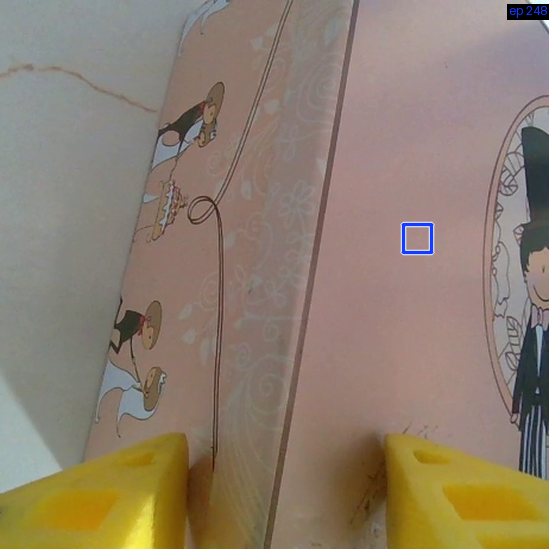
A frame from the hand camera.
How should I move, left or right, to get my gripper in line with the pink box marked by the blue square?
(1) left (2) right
(2)

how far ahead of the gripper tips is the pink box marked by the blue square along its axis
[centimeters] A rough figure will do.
3 cm

